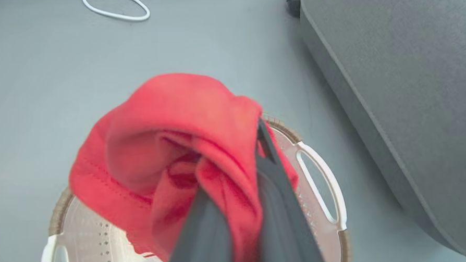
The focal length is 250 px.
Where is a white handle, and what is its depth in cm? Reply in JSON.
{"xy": [303, 148], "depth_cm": 32.2}
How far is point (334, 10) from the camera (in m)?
0.439
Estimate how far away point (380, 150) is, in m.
0.429
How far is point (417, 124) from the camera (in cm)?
35.2
